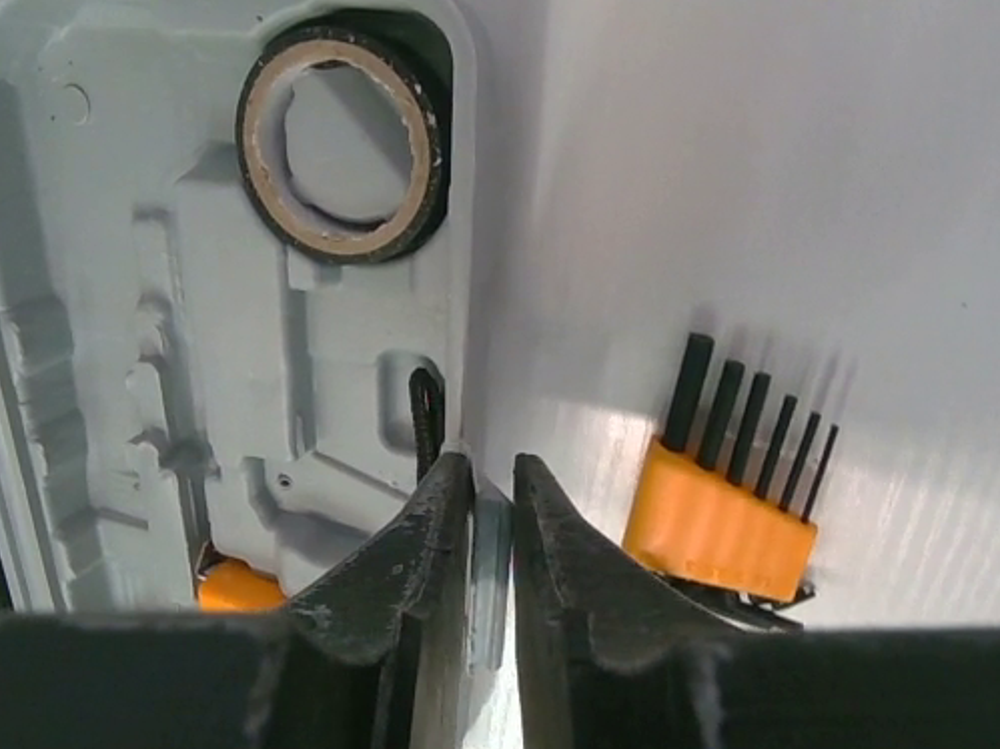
1. How far does the arm still need to advance before the fingertips are even with the grey hinged plastic tool case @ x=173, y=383? Answer in a sentence.
To be level with the grey hinged plastic tool case, the gripper must still advance 36 mm.
2. The grey hinged plastic tool case, left of the hand or right of it? Answer in a sentence.
The grey hinged plastic tool case is positioned to the gripper's left.
